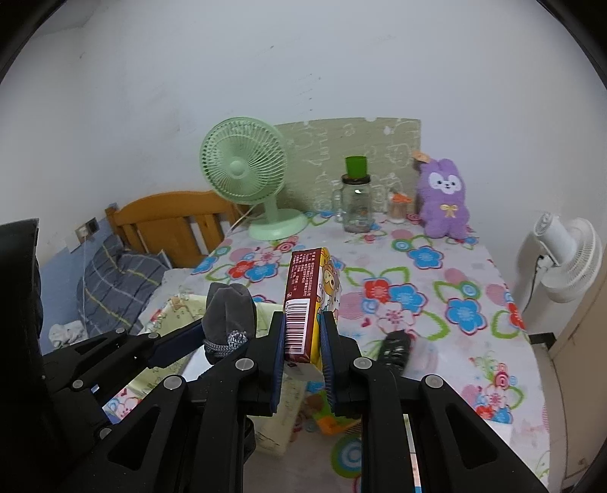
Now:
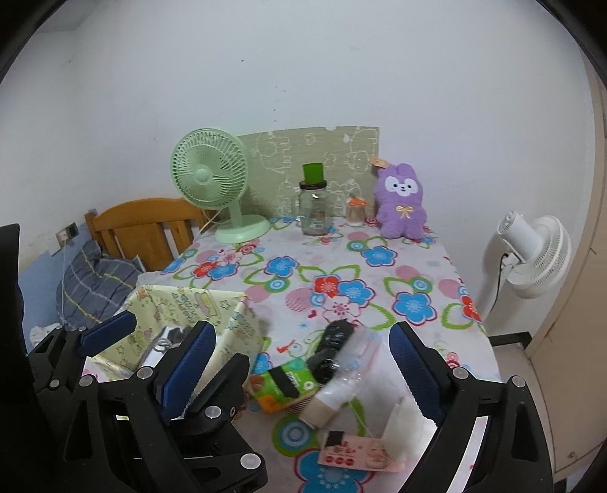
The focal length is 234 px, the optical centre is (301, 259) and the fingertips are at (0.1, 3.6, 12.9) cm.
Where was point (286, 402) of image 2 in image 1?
[347, 423]
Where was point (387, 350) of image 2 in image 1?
[445, 363]
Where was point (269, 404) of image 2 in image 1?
[329, 426]
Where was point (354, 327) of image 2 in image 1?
[411, 339]
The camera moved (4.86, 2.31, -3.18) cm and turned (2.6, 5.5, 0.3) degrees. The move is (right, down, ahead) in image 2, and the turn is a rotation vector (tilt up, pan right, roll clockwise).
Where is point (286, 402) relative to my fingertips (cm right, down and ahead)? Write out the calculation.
Match in image 1: (347, 423)
Lens distortion: too large to triangulate
Depth by eye ≈ 23.1 cm
Right of the camera ≈ -1.7 cm
Down from the camera ≈ 16.2 cm
Offset = (right, down, depth) - fingertips = (-1.7, 16.2, 23.1) - (0.1, 3.6, 12.9) = (-1.8, 12.6, 10.2) cm
Between the fingers? no
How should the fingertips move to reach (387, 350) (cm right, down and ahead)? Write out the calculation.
Match in image 1: (445, 363)
Lens distortion: too large to triangulate
Depth by eye ≈ 29.8 cm
Right of the camera ≈ 12.2 cm
Down from the camera ≈ 12.8 cm
Offset = (right, down, depth) - fingertips = (12.2, 12.8, 29.8) - (0.1, 3.6, 12.9) = (12.1, 9.2, 16.9) cm
Between the fingers? no
